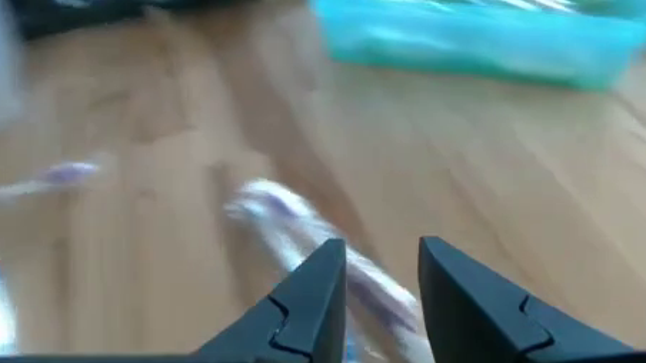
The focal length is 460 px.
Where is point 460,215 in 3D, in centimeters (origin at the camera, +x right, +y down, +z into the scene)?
(8.8, 2.1, 29.3)

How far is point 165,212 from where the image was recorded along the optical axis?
31.2 cm

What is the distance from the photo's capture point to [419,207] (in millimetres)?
299

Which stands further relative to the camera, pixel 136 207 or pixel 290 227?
pixel 136 207

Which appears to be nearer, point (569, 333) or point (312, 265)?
point (569, 333)

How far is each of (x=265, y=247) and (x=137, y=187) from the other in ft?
0.35

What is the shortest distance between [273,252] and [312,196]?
0.05m

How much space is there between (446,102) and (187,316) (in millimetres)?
240

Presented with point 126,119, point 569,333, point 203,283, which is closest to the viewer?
point 569,333

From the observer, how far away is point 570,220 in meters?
0.28

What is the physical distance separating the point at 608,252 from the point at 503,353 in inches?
9.99

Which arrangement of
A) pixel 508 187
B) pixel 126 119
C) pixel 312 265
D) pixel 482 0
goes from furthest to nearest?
pixel 482 0, pixel 126 119, pixel 508 187, pixel 312 265

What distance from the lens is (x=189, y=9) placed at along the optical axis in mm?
464

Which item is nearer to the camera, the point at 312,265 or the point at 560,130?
the point at 312,265

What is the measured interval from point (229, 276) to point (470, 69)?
0.24 meters

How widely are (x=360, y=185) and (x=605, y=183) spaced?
0.535 feet

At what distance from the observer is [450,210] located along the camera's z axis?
0.30 meters

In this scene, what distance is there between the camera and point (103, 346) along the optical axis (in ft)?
0.85

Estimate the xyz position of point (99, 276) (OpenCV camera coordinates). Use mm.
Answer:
(-134, 57, 286)

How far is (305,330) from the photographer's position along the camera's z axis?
64mm

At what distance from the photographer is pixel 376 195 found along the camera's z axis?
0.31 m

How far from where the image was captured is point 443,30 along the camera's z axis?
0.34m

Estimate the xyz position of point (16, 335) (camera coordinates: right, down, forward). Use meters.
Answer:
(-0.170, 0.085, 0.265)
